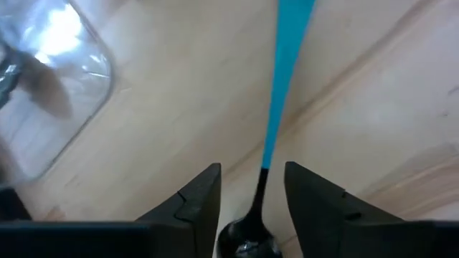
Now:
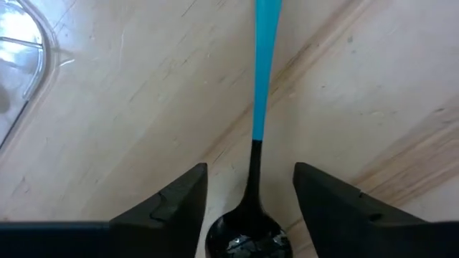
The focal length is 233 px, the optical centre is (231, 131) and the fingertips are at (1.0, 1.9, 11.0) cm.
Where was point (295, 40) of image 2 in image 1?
[303, 95]
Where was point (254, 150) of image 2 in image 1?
[261, 175]
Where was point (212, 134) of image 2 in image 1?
[232, 159]
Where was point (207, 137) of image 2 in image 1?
[228, 160]
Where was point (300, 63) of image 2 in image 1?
[305, 113]
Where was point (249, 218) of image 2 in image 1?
[253, 225]
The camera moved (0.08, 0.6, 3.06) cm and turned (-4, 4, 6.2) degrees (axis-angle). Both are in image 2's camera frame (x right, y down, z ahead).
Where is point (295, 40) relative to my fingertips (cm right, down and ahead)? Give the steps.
Same point in image 1: (303, 95)
Lens distortion: small
Without the rotation = (303, 95) rotated by (4, -4, -6.2) degrees = (281, 72)
Disparity in y = 72 - 40 = 32 px
Pixels from centre = 72 - 131 = -59 px
Depth = (focal length * move down - pixels from centre * move ahead) / disparity = (233 * 0.6 - (-59) * 3.06) / 32 = (139.8 - (-180.54)) / 32 = 320.34 / 32 = 10.0 cm
Right of the camera = (x - centre x) * depth / focal length = (295 - 231) * 10.0 / 233 = 2.7 cm
Down from the camera = (y - centre y) * depth / focal length = (40 - 131) * 10.0 / 233 = -3.9 cm
From the fingertips = (right, down, depth) - fingertips = (2.7, -3.9, 10.0) - (1.0, 1.9, 11.0) = (1.7, -5.8, -1.0) cm
Between the fingers? no
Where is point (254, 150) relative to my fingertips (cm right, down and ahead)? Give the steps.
Same point in image 1: (261, 175)
Lens distortion: small
Without the rotation = (261, 175) rotated by (4, -4, -6.2) degrees = (248, 156)
Disparity in x = 248 - 254 = -6 px, too small to triangulate
Depth by eye ~ 10.8 cm
Right of the camera = (x - centre x) * depth / focal length = (254 - 231) * 10.8 / 233 = 1.1 cm
Down from the camera = (y - centre y) * depth / focal length = (150 - 131) * 10.8 / 233 = 0.9 cm
From the fingertips = (right, down, depth) - fingertips = (1.1, 0.9, 10.8) - (1.0, 1.9, 11.0) = (0.1, -1.0, -0.2) cm
Between the fingers? maybe
